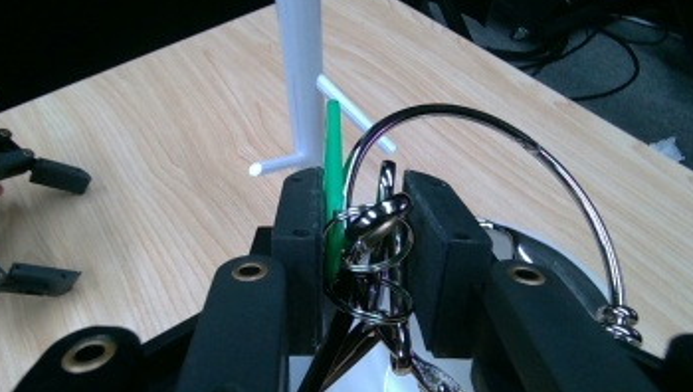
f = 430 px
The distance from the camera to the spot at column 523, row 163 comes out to 14 inches.
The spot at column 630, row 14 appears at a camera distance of 64 inches.
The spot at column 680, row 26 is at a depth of 56 inches.
